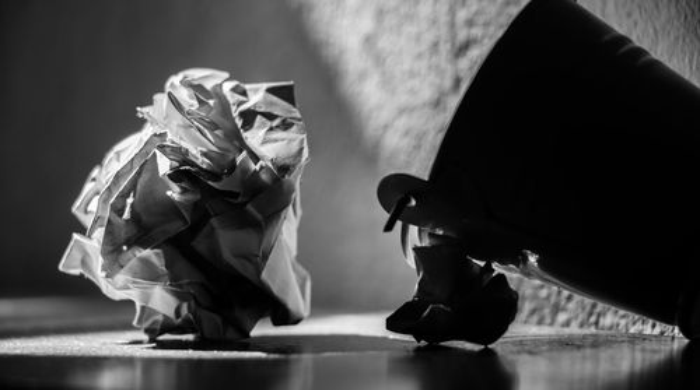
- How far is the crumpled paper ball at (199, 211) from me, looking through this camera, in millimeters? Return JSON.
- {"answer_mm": 368}
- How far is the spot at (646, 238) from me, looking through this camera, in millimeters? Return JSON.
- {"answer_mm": 325}
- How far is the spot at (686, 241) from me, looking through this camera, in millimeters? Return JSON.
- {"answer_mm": 323}
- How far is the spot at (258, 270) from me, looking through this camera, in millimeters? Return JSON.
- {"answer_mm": 375}
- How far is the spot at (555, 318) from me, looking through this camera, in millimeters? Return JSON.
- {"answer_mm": 450}
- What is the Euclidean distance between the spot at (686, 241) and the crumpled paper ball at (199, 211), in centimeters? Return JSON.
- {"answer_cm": 13.8}
